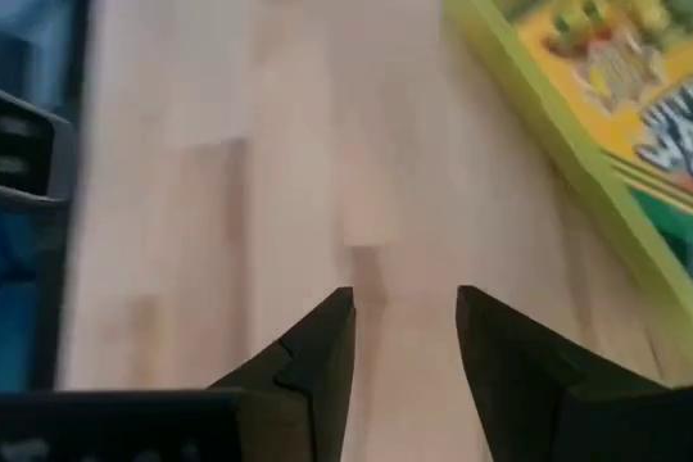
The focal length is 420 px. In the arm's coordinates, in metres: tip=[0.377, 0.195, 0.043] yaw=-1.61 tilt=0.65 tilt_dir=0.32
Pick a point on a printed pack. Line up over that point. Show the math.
Printed pack: pixel (673, 104)
Going straight down, the gripper lands at: (434, 313)
Offset right in the image ≈ 0.088 m
Offset up in the image ≈ 0.073 m
Image right, in the arm's axes = (cos(yaw), sin(yaw)) = (cos(-1.61), sin(-1.61)) = (-0.039, -0.999)
Image up, in the arm's axes = (-sin(yaw), cos(yaw)) = (0.999, -0.039)
Move = offset right * image right + offset up * image up = 0.088 * (-0.039, -0.999) + 0.073 * (0.999, -0.039) = (0.069, -0.091) m
Target = tip + move = (0.377, 0.195) + (0.069, -0.091) = (0.446, 0.104) m
Distance to move = sqrt(0.069^2 + (-0.091)^2) = 0.114 m
Lined up before the move (within 0.02 m)? 0.114 >= 0.02, so no
